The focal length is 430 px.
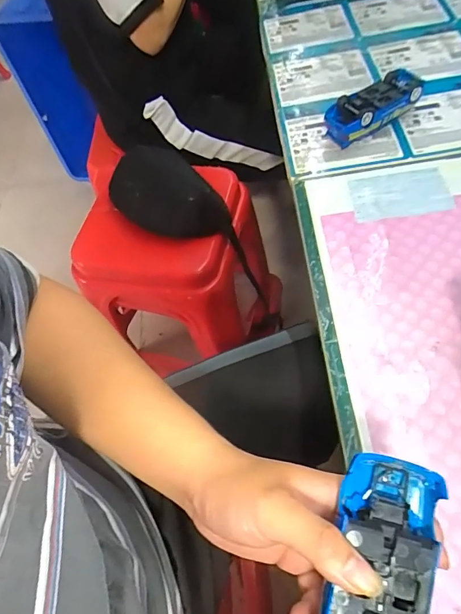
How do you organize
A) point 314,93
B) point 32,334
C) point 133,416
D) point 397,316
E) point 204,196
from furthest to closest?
point 204,196, point 314,93, point 397,316, point 32,334, point 133,416

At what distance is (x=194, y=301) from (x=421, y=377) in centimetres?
46.5

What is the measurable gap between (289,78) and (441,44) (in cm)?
25.5

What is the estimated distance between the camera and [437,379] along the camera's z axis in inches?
15.09

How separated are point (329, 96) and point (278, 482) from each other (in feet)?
1.925

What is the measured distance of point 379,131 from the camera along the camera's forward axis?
1.879 feet

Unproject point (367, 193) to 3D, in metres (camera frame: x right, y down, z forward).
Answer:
(0.166, -0.137, 0.517)

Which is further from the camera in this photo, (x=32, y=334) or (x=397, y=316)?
(x=397, y=316)

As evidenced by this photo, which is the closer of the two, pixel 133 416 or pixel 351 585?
pixel 351 585

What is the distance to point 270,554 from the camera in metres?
0.284

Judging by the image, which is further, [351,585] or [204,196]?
[204,196]

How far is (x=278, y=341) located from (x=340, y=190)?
0.202 meters

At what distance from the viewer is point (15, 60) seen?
4.835ft

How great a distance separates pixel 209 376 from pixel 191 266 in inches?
11.64

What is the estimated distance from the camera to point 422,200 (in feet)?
1.650

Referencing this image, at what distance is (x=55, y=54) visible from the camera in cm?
129.4

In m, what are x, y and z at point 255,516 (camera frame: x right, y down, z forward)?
(0.013, 0.112, 0.227)

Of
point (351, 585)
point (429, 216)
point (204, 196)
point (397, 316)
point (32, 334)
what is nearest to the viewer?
point (351, 585)

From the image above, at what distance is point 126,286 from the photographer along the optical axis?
79.8cm

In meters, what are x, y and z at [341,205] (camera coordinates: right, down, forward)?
(0.132, -0.121, 0.513)

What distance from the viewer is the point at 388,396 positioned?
379 millimetres

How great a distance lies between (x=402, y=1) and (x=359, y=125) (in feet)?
1.487

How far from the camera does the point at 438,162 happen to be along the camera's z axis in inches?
21.42
